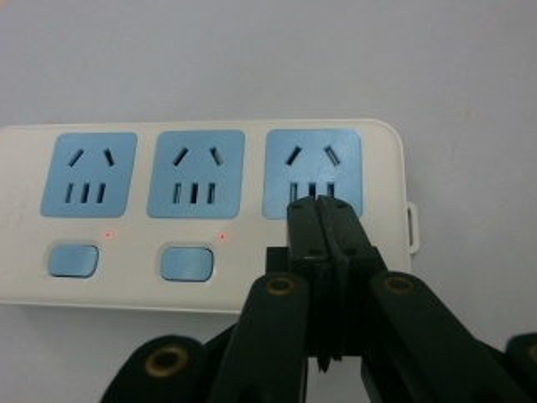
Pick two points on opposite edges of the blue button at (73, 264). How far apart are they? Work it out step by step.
Physical span ≈ 1.1 cm
Endpoints: (73, 244), (73, 276)
Span in pixels = 276 − 244 = 32 px
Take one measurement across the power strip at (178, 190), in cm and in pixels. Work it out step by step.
Physical span ≈ 6.9 cm
Endpoints: (177, 124), (180, 310)
Span in pixels = √((180 − 177)² + (310 − 124)²) = 186 px
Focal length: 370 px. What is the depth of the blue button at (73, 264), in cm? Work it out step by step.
Distance = focal length × physical span / span in pixels = 370 × 1.1 / 32 = 12.7 cm
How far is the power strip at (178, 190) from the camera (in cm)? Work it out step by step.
Distance = focal length × physical span / span in pixels = 370 × 6.9 / 186 = 13.7 cm
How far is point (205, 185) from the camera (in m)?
0.13
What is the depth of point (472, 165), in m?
0.16
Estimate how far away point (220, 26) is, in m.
0.19
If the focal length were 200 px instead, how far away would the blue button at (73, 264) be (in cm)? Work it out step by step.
Distance = focal length × physical span / span in pixels = 200 × 1.1 / 32 = 6.9 cm
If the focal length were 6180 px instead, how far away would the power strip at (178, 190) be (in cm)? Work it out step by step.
Distance = focal length × physical span / span in pixels = 6180 × 6.9 / 186 = 229.3 cm
